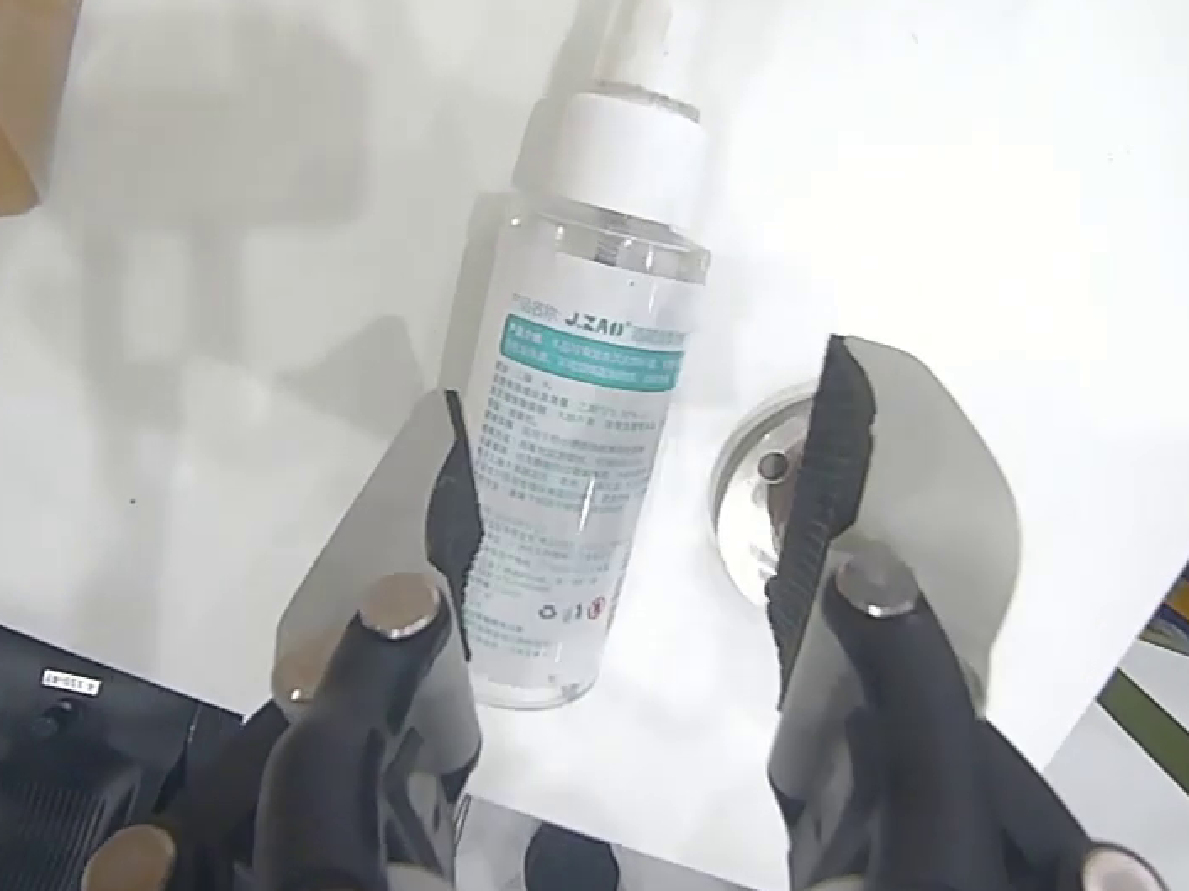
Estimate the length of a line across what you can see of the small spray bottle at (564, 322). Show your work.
True span ≈ 3.6 cm
Edge pixels: (488, 302), (681, 353)
Span in pixels = √((681 - 488)² + (353 - 302)²) = 200 px
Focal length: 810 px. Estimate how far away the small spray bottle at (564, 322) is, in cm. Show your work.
Distance = focal length × true span / span in pixels = 810 × 3.6 / 200 = 14.6 cm
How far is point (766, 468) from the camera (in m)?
0.18
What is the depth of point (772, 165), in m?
0.17
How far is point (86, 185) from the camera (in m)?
0.16
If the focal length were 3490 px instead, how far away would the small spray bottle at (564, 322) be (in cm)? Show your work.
Distance = focal length × true span / span in pixels = 3490 × 3.6 / 200 = 62.8 cm
